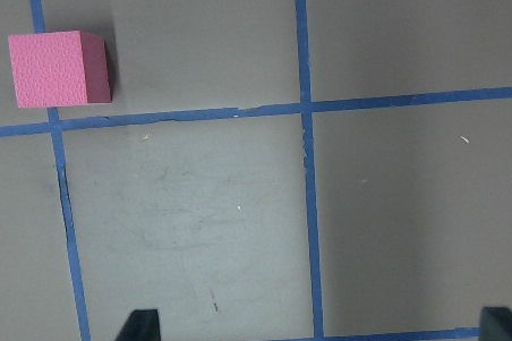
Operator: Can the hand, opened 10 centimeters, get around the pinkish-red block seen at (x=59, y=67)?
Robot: Yes.
